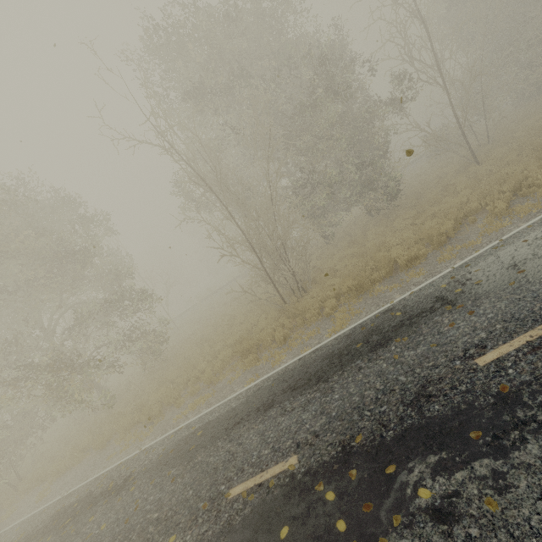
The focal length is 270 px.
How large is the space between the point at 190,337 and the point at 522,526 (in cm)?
2031

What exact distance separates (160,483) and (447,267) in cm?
980

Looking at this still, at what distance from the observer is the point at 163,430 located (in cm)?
991

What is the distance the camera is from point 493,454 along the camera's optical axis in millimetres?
3256

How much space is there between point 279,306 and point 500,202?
361 inches

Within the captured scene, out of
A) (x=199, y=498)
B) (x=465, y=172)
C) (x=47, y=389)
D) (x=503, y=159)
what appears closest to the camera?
(x=199, y=498)

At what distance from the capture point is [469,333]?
510 cm

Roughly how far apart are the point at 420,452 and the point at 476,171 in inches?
675

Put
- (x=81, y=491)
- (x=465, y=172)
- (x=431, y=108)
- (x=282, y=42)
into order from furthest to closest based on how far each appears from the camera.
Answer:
(x=431, y=108)
(x=465, y=172)
(x=282, y=42)
(x=81, y=491)

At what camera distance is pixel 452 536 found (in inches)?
112

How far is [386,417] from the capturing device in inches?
179

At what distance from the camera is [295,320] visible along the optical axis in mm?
12062

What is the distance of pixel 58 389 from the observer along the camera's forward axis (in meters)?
11.6

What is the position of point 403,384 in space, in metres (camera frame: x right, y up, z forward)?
(2.42, -2.07, 4.95)

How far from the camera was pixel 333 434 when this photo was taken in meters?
4.87

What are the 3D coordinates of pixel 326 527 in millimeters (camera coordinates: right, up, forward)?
(742, -3427, 3625)

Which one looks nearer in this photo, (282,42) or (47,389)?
(47,389)

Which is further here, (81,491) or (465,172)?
(465,172)

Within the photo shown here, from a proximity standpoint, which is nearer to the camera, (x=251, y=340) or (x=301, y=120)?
(x=251, y=340)

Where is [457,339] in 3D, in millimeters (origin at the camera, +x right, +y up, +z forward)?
(3545, -1294, 5145)

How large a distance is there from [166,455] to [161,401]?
537 cm

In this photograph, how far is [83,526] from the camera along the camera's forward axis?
699cm

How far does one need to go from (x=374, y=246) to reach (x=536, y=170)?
6193 millimetres
